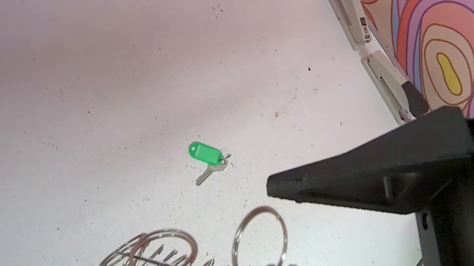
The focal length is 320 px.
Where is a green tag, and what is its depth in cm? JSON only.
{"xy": [202, 152], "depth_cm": 45.3}
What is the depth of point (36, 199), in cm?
35.9
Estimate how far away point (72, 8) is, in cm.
45.5
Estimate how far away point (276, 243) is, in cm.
45.1
